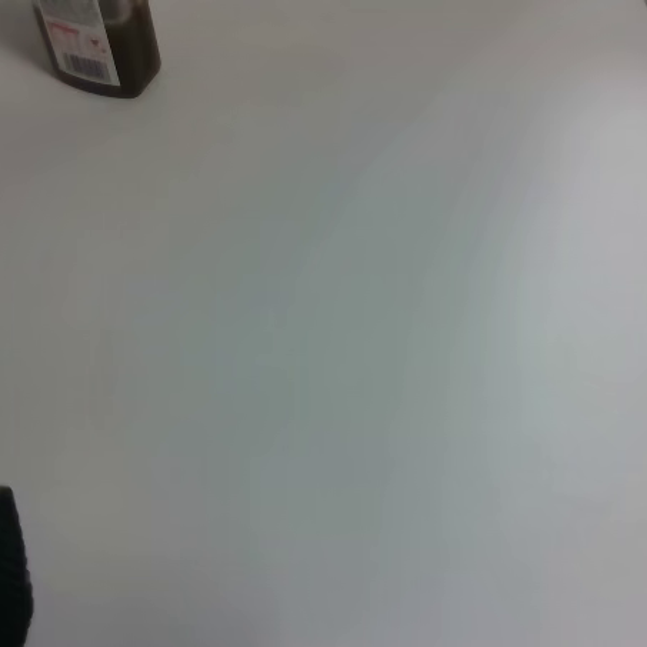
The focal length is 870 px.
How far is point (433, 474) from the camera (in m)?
0.351
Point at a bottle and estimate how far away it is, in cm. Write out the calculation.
Location: (102, 43)
Edges: (47, 49), (157, 49)
Size in pixels = 157 − 47 = 110 px
Real size ≈ 5.9 cm
Distance from the camera = focal length × real size ÷ size in pixels = 870 × 5.9 ÷ 110 = 46.7 cm
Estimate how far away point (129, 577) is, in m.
0.319
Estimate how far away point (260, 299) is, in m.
0.405
